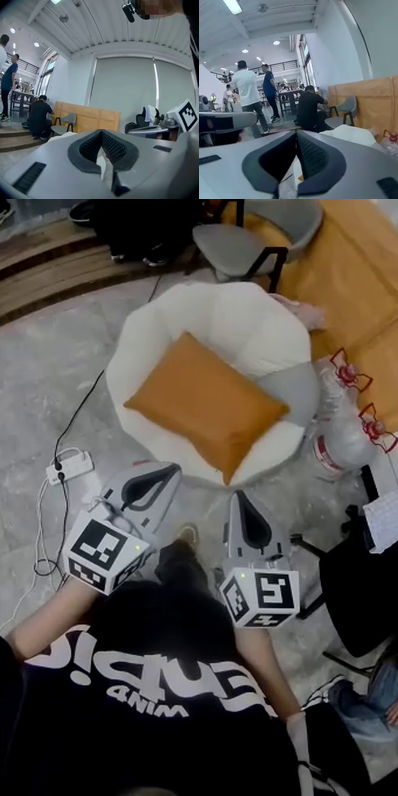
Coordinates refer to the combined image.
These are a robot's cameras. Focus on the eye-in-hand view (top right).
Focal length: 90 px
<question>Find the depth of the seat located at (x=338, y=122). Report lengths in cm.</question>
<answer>129.5</answer>
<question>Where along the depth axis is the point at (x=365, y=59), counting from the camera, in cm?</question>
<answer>101.4</answer>
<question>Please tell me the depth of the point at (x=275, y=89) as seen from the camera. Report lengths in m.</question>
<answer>2.191</answer>
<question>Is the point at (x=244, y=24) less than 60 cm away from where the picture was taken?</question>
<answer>no</answer>
